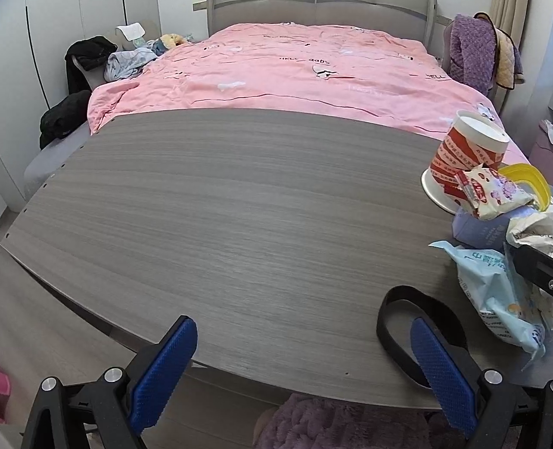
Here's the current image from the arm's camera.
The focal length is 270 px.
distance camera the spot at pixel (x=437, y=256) 17.0 cm
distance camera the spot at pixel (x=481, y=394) 4.9 cm
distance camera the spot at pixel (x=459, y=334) 11.6 cm
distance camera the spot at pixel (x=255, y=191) 22.5 cm
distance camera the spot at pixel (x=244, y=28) 165.9 cm
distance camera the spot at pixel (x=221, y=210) 21.2 cm
